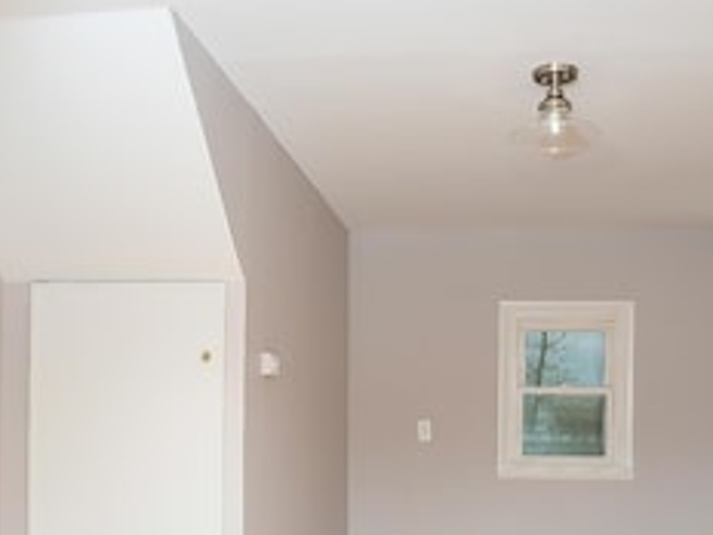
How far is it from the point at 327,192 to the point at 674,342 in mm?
2283

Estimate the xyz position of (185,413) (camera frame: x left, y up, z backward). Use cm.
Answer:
(63, -56, -296)

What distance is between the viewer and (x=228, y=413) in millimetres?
2930

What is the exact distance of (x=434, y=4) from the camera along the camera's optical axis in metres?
2.31

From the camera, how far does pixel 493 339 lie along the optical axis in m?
4.91

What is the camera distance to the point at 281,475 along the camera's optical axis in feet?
11.0

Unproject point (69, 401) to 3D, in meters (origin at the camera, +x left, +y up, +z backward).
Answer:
(1.09, -0.54, -3.07)

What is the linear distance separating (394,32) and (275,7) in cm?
35

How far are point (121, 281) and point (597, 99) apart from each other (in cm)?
186

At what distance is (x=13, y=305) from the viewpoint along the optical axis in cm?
316

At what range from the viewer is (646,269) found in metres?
4.86

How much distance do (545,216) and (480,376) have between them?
3.37 feet

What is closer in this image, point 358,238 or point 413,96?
point 413,96

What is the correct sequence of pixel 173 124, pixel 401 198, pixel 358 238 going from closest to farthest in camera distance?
pixel 173 124 → pixel 401 198 → pixel 358 238

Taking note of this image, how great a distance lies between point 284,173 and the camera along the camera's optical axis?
141 inches

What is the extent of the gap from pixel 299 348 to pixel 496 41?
5.80 feet

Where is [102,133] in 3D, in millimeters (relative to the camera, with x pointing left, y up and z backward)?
(801, 390, -2726)

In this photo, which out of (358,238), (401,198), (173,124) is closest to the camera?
(173,124)

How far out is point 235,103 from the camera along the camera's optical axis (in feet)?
9.74

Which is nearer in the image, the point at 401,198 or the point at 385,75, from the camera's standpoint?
the point at 385,75

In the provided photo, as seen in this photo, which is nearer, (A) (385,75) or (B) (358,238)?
(A) (385,75)

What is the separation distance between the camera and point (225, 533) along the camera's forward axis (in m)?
2.86

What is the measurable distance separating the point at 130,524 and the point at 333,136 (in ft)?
5.68
